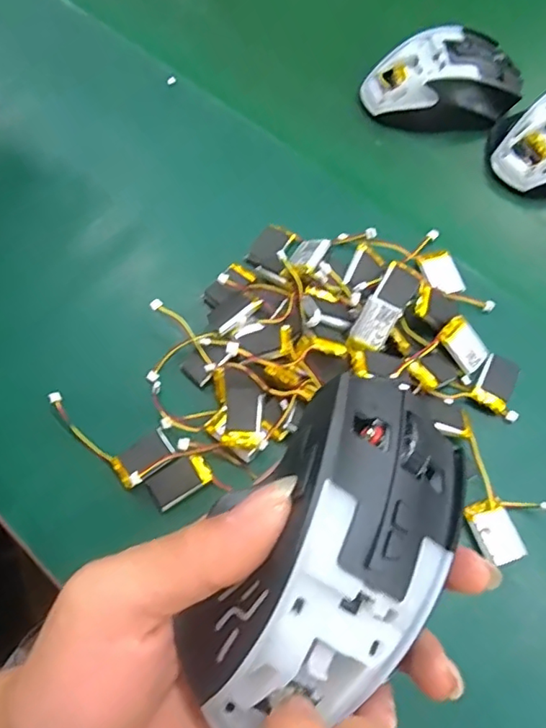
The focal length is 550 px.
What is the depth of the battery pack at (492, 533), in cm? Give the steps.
Edge pixels: (478, 501), (509, 564)
Real span: about 3.6 cm
Span in the image = sqrt((509 - 478)^2 + (564 - 501)^2) = 70 px
Depth = focal length * real span / span in the image = 550 * 3.6 / 70 = 28.3 cm
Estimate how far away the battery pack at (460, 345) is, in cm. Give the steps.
Edge pixels: (447, 323), (480, 367)
Real span: about 3.2 cm
Span in the image = sqrt((480 - 447)^2 + (367 - 323)^2) = 55 px
Depth = focal length * real span / span in the image = 550 * 3.2 / 55 = 32.0 cm
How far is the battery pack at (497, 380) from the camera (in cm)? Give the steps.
Edge pixels: (509, 360), (485, 409)
Real span: about 3.1 cm
Span in the image = sqrt((509 - 485)^2 + (409 - 360)^2) = 55 px
Depth = focal length * real span / span in the image = 550 * 3.1 / 55 = 31.0 cm
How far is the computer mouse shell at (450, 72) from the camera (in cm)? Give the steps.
Edge pixels: (360, 85), (522, 85)
Real span: about 12.0 cm
Span in the image = 522 - 360 = 162 px
Depth = focal length * real span / span in the image = 550 * 12.0 / 162 = 40.7 cm
